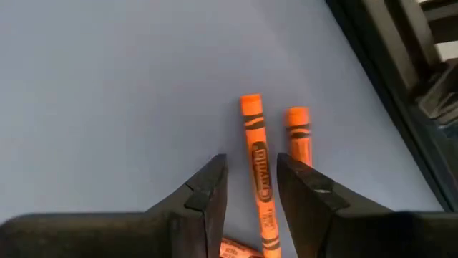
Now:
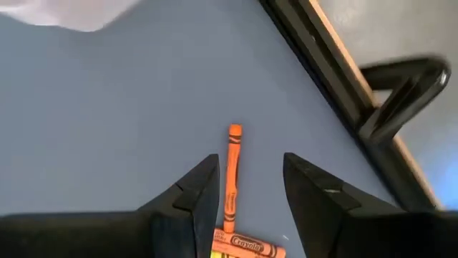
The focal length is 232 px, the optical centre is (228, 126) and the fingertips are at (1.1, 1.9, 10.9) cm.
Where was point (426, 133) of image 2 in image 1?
out of view
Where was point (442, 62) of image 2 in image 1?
out of view
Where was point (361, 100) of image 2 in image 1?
[423, 53]
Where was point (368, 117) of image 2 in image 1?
[430, 82]
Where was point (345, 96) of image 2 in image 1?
[400, 52]
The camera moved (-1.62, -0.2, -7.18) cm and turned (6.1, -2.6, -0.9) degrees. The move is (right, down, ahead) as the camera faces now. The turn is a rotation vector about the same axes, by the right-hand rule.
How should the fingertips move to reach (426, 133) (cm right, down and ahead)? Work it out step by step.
In image 1: out of view, so can't triangulate
Depth ≈ 19.4 cm
Right of the camera ≈ 16.8 cm
Down from the camera ≈ 0.6 cm
From the fingertips = (right, down, depth) - fingertips = (16.8, 0.6, 19.4) - (1.1, 1.9, 10.9) = (15.7, -1.3, 8.5) cm
Between the fingers? no
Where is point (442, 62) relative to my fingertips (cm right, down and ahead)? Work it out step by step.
In image 1: out of view, so can't triangulate
Depth ≈ 15.5 cm
Right of the camera ≈ 14.5 cm
Down from the camera ≈ -4.3 cm
From the fingertips = (right, down, depth) - fingertips = (14.5, -4.3, 15.5) - (1.1, 1.9, 10.9) = (13.4, -6.2, 4.6) cm
Between the fingers? no
